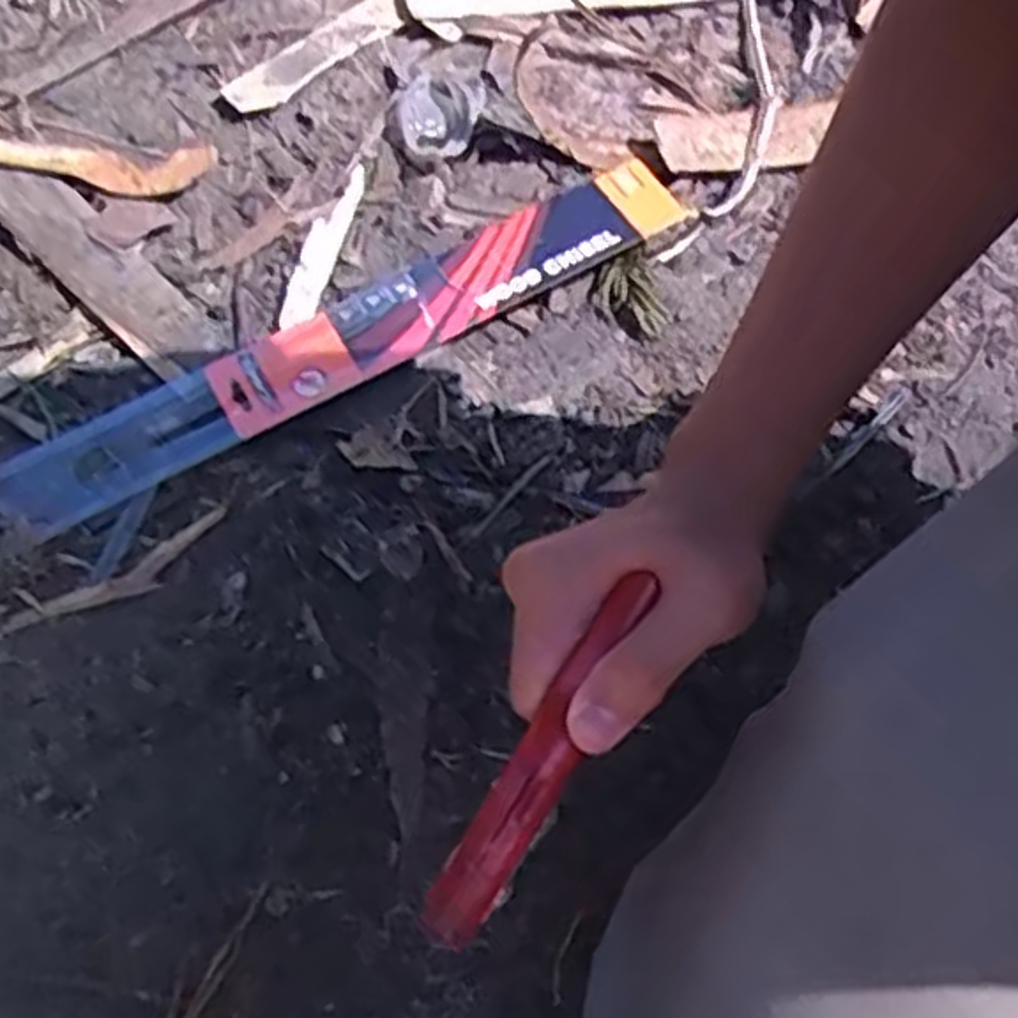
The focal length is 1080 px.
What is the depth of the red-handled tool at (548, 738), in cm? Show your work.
Edges: (655, 576), (438, 941)
Actual size across the line of sight ≈ 13.9 cm
Size in the image = √((655 − 438)² + (941 − 576)²) = 425 px
Distance from the camera = focal length × actual size / size in the image = 1080 × 13.9 / 425 = 35.3 cm
